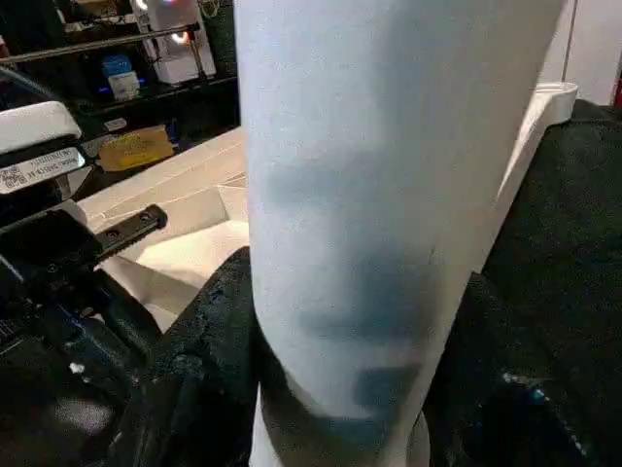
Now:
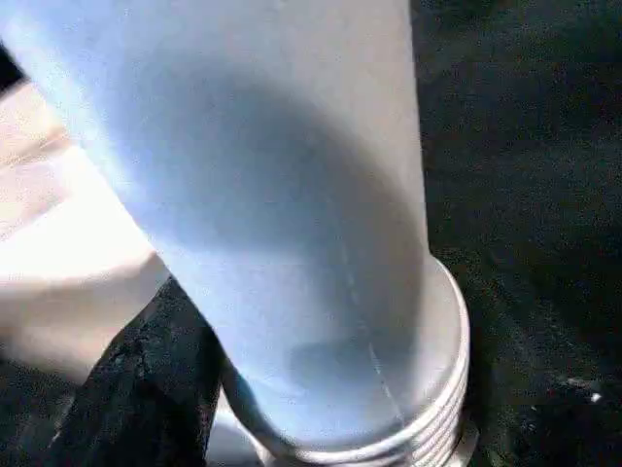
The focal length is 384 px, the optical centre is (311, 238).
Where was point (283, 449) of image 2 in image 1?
out of view
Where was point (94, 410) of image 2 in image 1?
on the gripper
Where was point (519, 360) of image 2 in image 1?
on the gripper
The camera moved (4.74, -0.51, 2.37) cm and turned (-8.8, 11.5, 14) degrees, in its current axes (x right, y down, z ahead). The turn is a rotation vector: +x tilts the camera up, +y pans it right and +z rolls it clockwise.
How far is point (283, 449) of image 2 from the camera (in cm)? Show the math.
Match in image 1: out of view, so can't triangulate
Depth ≈ 8.1 cm
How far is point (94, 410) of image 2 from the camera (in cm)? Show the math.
Match in image 1: it moves with the camera, so can't triangulate
Depth ≈ 6.1 cm
